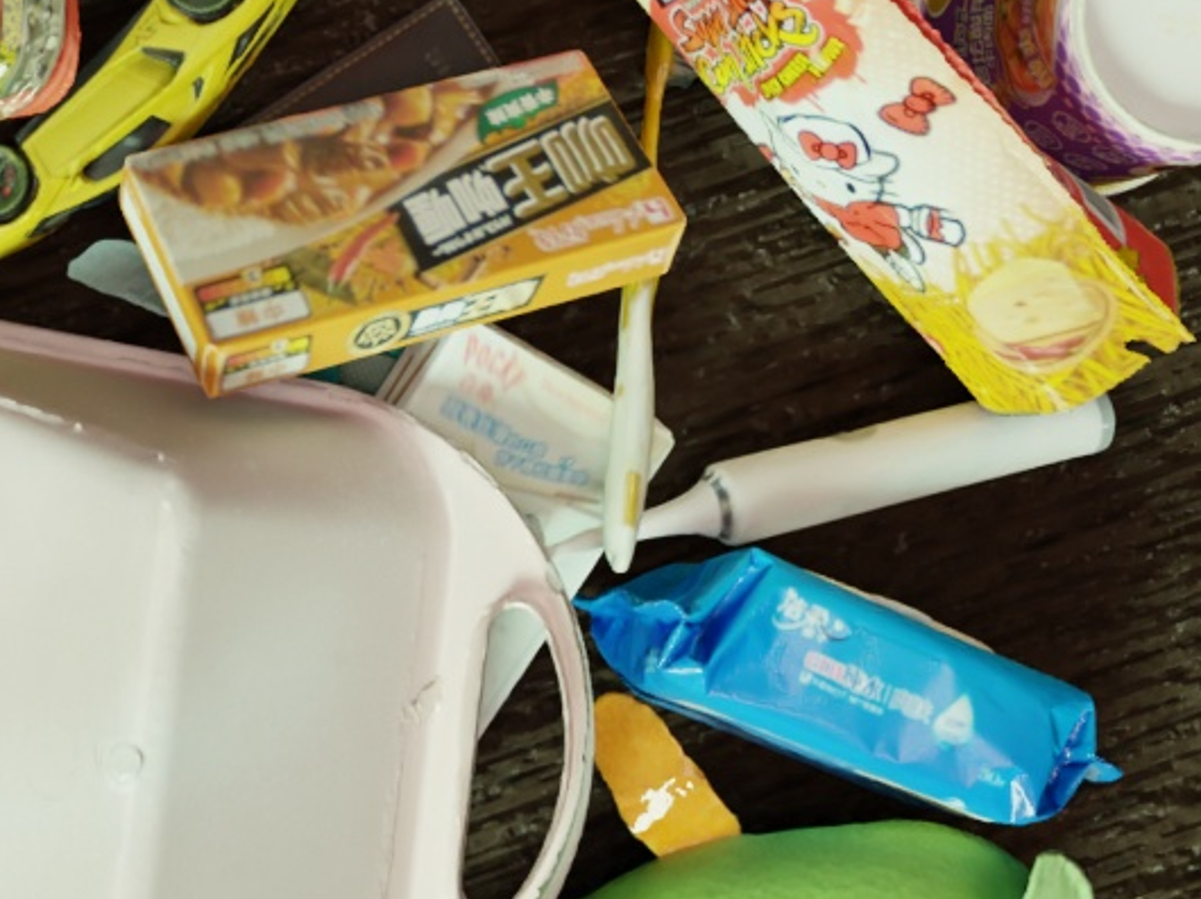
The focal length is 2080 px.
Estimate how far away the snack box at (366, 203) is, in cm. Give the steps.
Edge pixels: (159, 291), (655, 163)
Real size ~ 15.2 cm
Apparent size = sqrt((655 - 159)**2 + (291 - 163)**2) = 512 px
Depth = focal length * real size / apparent size = 2080 * 15.2 / 512 = 61.8 cm
